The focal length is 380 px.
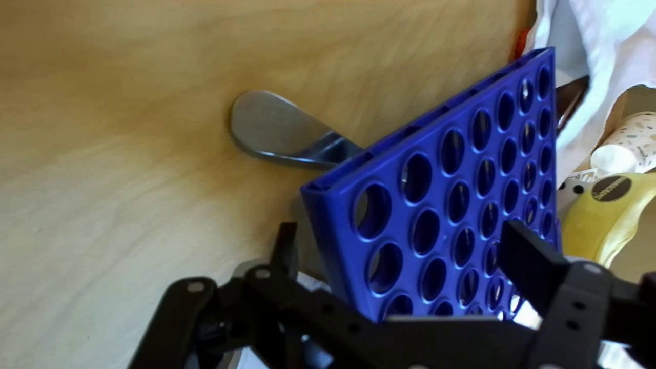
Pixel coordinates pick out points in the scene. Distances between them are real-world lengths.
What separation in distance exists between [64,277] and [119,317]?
26mm

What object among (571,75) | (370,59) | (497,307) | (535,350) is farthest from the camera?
(571,75)

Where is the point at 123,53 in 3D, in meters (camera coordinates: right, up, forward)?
(-0.064, 0.041, 0.116)

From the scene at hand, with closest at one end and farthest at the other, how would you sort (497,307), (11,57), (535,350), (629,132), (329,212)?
(535,350) → (11,57) → (329,212) → (497,307) → (629,132)

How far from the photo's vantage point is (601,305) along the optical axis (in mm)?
91

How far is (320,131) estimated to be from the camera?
0.176 metres

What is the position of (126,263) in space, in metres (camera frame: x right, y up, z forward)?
(-0.072, -0.027, 0.133)

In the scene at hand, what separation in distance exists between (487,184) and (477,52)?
0.292ft

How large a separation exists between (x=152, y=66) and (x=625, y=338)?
17.1 cm

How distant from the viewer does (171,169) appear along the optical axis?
0.443 ft

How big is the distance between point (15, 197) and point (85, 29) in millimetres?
52

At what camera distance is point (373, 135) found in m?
0.204

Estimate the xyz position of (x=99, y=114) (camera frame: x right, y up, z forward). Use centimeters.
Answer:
(-7.1, 2.2, 11.5)

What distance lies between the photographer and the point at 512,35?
0.280 m

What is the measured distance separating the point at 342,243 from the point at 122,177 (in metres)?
0.084

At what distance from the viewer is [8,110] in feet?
0.331

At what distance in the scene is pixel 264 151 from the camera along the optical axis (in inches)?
6.17

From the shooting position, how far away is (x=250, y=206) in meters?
0.162

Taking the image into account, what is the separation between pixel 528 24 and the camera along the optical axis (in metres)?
0.291

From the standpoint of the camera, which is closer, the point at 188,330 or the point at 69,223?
the point at 188,330

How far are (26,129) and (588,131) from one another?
0.525 meters

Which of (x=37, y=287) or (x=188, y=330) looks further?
(x=37, y=287)
